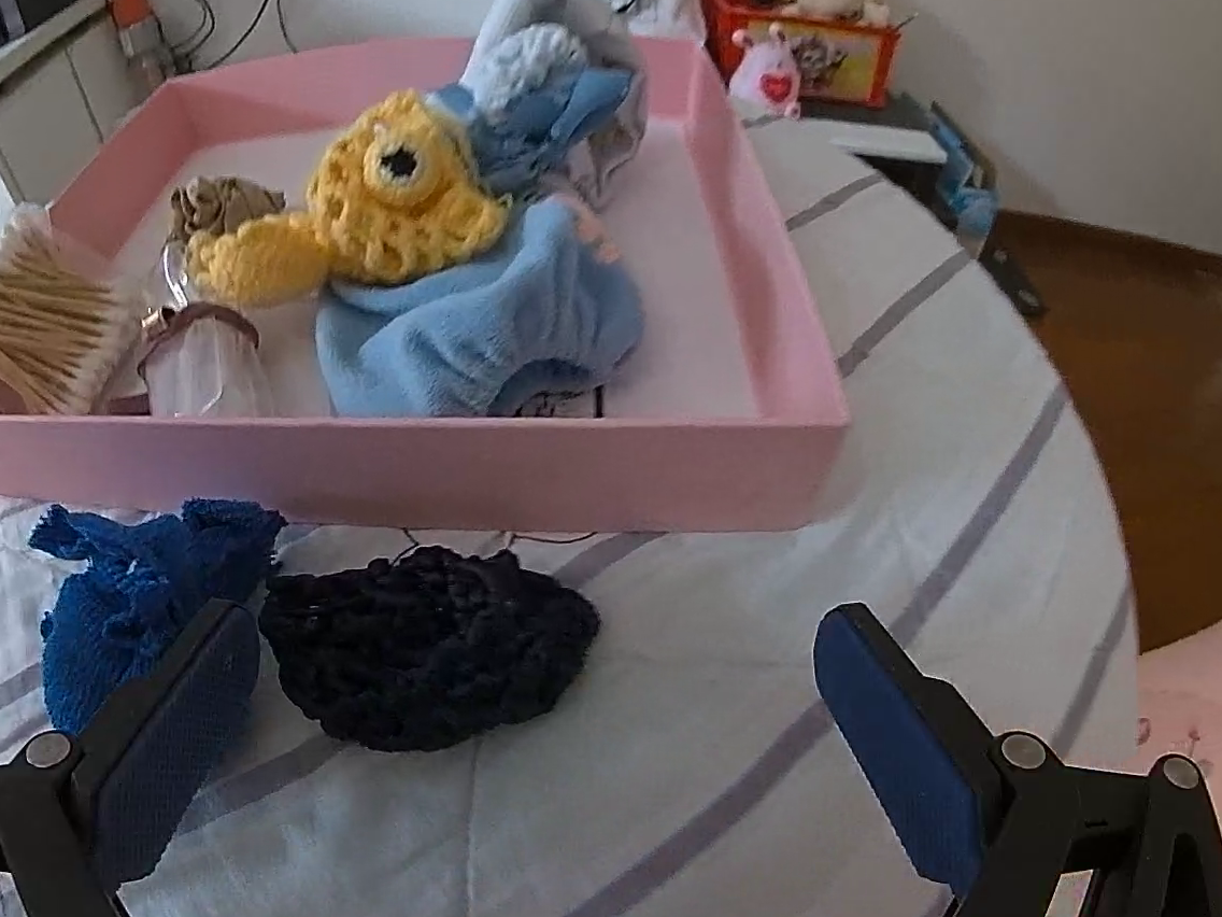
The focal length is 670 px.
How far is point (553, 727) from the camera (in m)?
0.145
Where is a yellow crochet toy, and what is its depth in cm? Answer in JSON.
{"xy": [378, 198], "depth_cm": 19.1}
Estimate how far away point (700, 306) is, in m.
0.229
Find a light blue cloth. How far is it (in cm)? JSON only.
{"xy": [477, 340], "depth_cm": 16.0}
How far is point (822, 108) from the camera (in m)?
1.027
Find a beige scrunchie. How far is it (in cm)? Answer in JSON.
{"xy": [218, 203], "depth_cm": 24.6}
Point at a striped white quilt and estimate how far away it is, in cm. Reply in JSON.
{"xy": [648, 856], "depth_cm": 12.3}
